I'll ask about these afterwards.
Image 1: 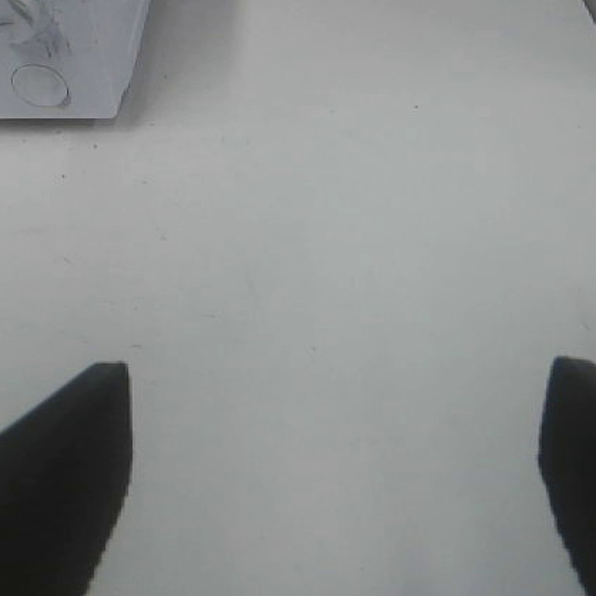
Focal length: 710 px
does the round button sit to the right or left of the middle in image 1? left
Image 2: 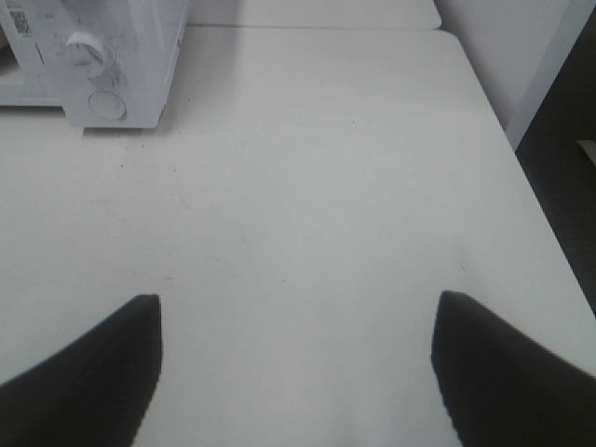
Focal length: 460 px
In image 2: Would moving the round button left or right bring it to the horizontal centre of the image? right
